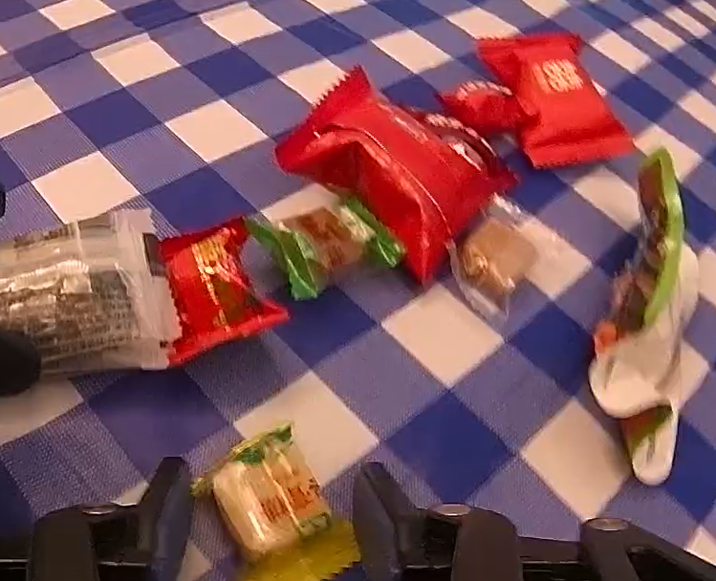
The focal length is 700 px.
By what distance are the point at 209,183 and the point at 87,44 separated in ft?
0.33

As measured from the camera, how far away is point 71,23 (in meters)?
0.28

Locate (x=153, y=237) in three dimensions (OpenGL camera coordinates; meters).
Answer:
(-0.053, 0.014, -0.181)

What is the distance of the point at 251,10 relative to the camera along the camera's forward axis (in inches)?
12.02

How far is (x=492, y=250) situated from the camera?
0.22 m

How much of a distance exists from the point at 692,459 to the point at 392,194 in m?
0.12

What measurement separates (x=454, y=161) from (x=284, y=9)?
140 millimetres

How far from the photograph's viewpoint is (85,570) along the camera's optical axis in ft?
0.24

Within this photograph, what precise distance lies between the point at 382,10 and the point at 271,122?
111 mm

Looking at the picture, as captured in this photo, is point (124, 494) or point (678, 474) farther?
point (678, 474)

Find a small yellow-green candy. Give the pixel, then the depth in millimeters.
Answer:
(274, 502), 151 millimeters

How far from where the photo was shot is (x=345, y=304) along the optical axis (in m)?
0.21

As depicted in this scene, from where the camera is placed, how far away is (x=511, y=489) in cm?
17.9

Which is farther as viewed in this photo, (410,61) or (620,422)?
(410,61)

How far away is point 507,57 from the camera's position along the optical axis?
28.8 centimetres

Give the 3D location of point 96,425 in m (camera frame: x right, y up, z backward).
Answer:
(-0.064, -0.034, -0.167)

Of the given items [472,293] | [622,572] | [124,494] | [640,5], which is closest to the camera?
[622,572]

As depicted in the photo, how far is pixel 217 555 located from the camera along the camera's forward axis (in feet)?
0.50
